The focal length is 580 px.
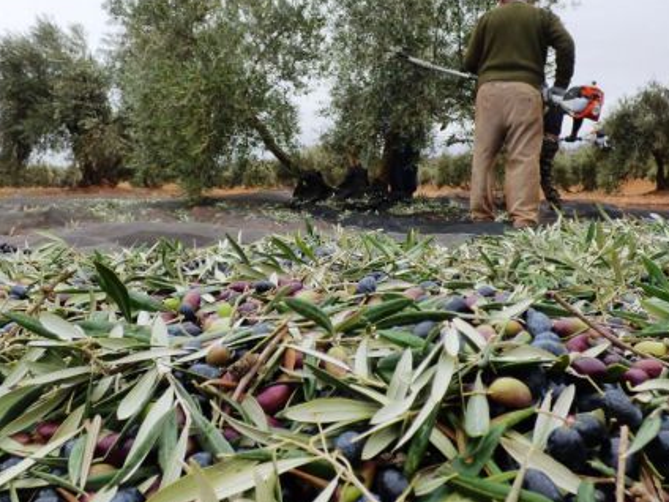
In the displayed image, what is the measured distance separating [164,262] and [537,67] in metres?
7.15

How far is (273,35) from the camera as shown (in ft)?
41.9

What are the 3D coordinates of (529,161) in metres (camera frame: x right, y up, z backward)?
(2.54, 1.16, -7.54)

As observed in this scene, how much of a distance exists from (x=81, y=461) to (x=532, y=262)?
152 cm

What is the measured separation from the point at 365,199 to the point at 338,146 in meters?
1.69

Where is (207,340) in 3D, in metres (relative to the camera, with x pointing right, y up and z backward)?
(-0.21, -0.15, -0.99)

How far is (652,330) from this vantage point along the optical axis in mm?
1075

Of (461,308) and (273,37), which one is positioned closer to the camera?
(461,308)

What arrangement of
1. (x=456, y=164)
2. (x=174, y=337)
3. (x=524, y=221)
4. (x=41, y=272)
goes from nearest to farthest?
1. (x=174, y=337)
2. (x=41, y=272)
3. (x=524, y=221)
4. (x=456, y=164)

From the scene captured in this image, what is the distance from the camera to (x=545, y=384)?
82cm

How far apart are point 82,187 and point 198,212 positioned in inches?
572

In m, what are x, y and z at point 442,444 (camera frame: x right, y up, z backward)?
(0.14, -0.24, -0.73)

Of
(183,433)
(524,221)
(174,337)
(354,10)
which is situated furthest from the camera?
(354,10)

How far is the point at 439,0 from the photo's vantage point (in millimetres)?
12790

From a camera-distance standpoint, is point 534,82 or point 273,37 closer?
point 534,82

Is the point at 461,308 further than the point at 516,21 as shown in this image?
No

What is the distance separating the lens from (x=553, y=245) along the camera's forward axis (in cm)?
201

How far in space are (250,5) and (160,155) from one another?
3869 mm

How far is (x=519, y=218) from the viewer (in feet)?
23.5

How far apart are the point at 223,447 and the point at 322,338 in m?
0.30

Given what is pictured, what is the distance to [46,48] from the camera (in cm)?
2323

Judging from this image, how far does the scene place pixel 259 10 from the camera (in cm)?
1256

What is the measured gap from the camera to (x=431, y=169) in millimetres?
28212
